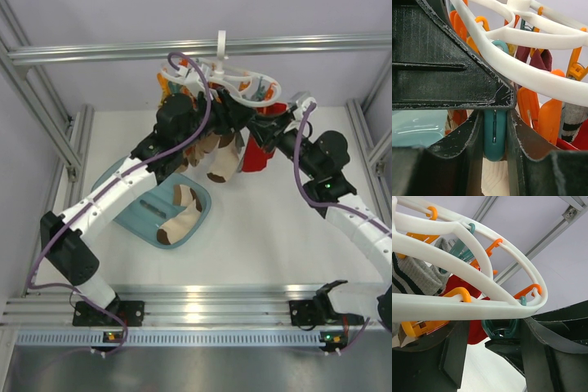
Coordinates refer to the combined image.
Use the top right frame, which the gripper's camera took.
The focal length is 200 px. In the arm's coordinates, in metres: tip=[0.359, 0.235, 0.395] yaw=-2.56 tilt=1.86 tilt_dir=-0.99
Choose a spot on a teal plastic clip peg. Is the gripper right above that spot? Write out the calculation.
Teal plastic clip peg: pixel (494, 145)
Going straight down, the gripper lands at: (496, 110)
Offset right in the picture ~ 0.000 m
Offset up in the picture ~ -0.033 m
Picture right, in the arm's axes = (cos(yaw), sin(yaw)) = (cos(-2.56), sin(-2.56)) = (-0.836, -0.549)
Picture up, in the arm's axes = (-sin(yaw), cos(yaw)) = (0.549, -0.836)
Move = offset right * picture right + offset up * picture up = 0.000 * (-0.836, -0.549) + (-0.033) * (0.549, -0.836) = (-0.018, 0.028) m
New position = tip + move = (0.359, 0.235) + (-0.018, 0.028) = (0.341, 0.263) m
Length of the move = sqrt((-0.018)**2 + 0.028**2) = 0.033 m
Lined up (within 0.02 m)? 0.033 >= 0.02, so no
